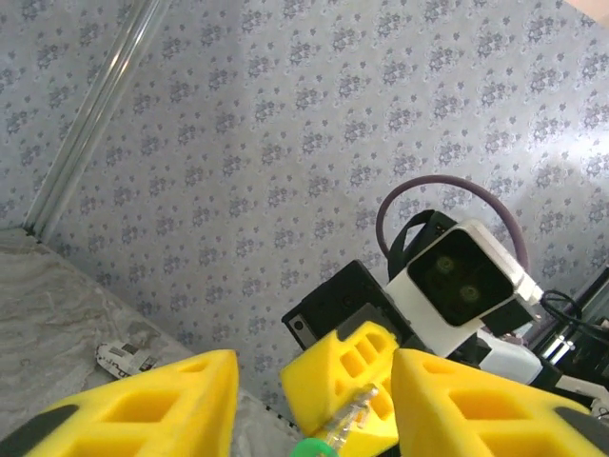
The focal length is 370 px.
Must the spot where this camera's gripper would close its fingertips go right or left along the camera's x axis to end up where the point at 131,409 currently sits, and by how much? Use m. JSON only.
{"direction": "left", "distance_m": 0.035}

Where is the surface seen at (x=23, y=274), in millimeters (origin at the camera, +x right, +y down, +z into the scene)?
(-522, 83, 674)

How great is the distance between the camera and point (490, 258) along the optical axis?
0.175 m

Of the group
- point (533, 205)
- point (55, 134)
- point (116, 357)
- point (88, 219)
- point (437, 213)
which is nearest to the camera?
point (437, 213)

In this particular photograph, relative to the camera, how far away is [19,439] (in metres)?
0.056

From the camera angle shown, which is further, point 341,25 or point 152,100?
point 152,100

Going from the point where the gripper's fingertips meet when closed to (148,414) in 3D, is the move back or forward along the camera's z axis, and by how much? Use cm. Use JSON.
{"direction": "back", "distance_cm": 2.0}

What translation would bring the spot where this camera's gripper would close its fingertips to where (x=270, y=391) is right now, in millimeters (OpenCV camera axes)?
(-87, 329, 740)

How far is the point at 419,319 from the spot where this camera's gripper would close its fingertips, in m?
0.132

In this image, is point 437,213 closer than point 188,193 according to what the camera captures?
Yes

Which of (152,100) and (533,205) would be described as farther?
(152,100)

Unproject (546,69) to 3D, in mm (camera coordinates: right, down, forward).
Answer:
(429, -289, 667)

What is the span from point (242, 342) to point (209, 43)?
63.1cm

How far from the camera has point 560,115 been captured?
675 mm

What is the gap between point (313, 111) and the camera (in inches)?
29.02

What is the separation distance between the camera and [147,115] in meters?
0.785

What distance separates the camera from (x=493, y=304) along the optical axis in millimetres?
180

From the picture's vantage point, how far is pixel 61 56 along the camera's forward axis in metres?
0.655

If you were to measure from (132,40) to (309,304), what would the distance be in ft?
2.492

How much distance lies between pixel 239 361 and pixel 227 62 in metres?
0.635

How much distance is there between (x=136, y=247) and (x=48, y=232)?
0.218 meters

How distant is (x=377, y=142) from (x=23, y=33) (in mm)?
613

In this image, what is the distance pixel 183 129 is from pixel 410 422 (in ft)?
2.612

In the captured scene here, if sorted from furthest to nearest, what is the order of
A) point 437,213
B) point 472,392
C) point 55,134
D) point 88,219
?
point 88,219, point 55,134, point 437,213, point 472,392

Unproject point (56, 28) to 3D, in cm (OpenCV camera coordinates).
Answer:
(-42.1, -33.5, 61.6)

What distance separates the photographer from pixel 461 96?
27.32 inches

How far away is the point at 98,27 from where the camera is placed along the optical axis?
0.682 meters
